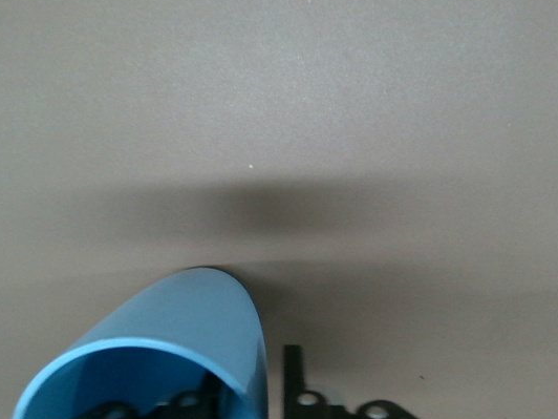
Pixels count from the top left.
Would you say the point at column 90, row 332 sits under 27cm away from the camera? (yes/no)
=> Yes
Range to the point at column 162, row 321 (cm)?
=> The point at column 162, row 321 is at a depth of 13.2cm.
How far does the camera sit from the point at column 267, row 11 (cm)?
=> The point at column 267, row 11 appears at a camera distance of 18.7cm.
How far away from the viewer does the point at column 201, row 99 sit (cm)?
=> The point at column 201, row 99 appears at a camera distance of 19.6cm.
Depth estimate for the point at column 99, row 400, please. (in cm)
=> The distance between the camera and the point at column 99, row 400 comes out to 16.2cm.
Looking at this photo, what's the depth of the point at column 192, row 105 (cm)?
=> The scene depth at the point at column 192, row 105 is 19.6cm.
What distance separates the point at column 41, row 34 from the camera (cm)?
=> The camera sees the point at column 41, row 34 at a depth of 19.0cm.
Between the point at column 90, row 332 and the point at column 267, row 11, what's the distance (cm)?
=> The real-world distance between the point at column 90, row 332 and the point at column 267, row 11 is approximately 15.3cm.
